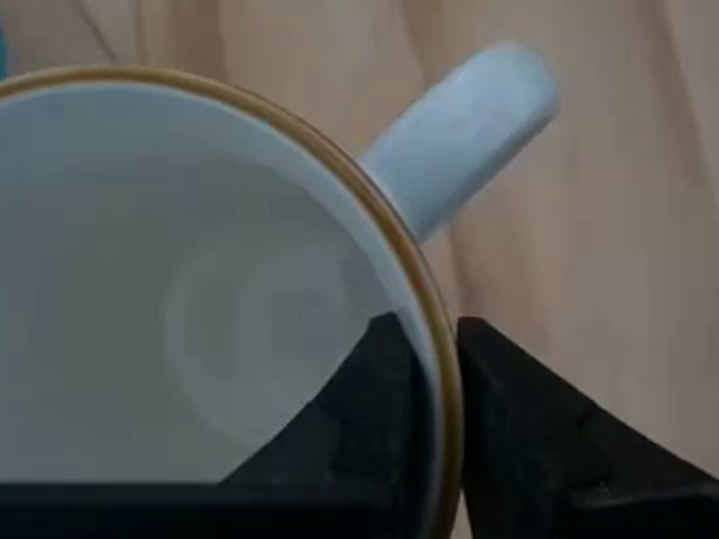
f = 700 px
depth at point (x=668, y=409) (centimetres)	35.4
estimated depth of point (x=24, y=321) (centimetres)	12.8
point (x=700, y=56) depth value (centimetres)	37.1
lens-to-point (x=647, y=294) distance (centimetres)	36.2
